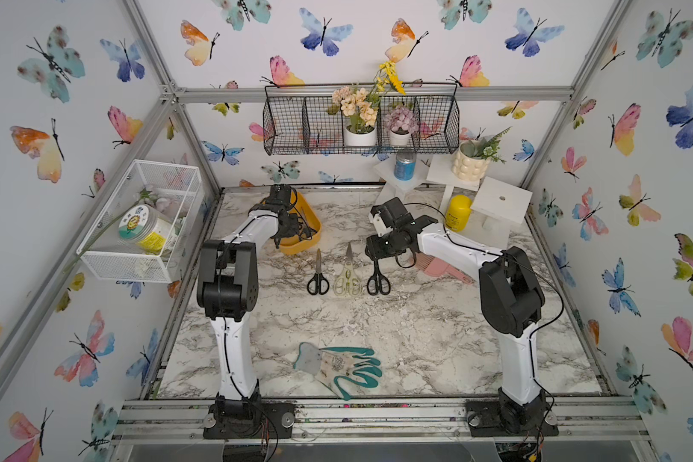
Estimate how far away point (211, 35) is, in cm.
85.5
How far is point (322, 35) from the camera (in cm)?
86.1
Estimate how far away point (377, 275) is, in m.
1.000
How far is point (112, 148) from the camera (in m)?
0.774
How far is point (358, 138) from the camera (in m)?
0.933
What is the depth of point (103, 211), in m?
0.646
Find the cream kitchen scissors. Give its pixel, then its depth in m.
(348, 281), 0.983 m
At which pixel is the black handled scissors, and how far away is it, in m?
(319, 283), 0.983 m
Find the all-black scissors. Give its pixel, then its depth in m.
(376, 283), 0.983 m
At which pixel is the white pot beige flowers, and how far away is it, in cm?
(361, 107), 82.1 cm
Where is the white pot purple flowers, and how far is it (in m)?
(401, 122), 0.898 m
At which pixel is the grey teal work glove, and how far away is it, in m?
(330, 365), 0.821 m
